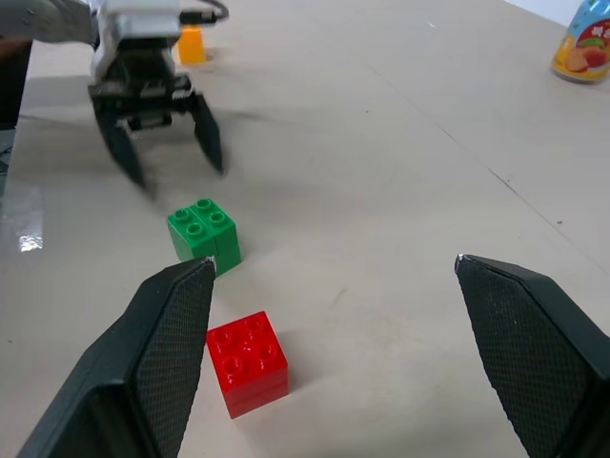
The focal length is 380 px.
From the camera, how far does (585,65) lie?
1.429 ft

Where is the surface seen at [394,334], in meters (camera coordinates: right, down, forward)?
(0.052, 0.058, 0.206)

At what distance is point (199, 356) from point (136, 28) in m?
0.229

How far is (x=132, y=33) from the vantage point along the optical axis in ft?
0.765

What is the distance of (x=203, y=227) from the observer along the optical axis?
211 mm

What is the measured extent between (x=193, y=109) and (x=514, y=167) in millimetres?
274

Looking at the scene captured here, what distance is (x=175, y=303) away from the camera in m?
0.073

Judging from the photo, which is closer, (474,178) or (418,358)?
(418,358)

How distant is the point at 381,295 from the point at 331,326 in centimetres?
3.8

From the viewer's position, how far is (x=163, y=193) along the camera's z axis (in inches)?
10.88

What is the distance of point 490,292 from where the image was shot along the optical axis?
85 millimetres

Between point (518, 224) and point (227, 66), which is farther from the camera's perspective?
point (227, 66)

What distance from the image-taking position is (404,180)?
0.298 m

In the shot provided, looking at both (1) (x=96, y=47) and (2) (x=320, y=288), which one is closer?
(2) (x=320, y=288)

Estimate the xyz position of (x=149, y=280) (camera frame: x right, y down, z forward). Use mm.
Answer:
(-32, 11, 78)

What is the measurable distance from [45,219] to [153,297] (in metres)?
0.240

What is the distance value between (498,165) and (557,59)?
251 millimetres

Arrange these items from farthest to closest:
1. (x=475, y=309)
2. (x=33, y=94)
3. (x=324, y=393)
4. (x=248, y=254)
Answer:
(x=33, y=94) → (x=248, y=254) → (x=324, y=393) → (x=475, y=309)

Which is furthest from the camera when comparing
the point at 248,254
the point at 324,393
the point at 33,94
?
the point at 33,94

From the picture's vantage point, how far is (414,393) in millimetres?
183

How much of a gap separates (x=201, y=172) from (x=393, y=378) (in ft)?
0.663

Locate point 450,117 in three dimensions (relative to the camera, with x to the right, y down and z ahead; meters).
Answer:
(0.149, -0.110, 0.371)

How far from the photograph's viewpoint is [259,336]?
16.6cm
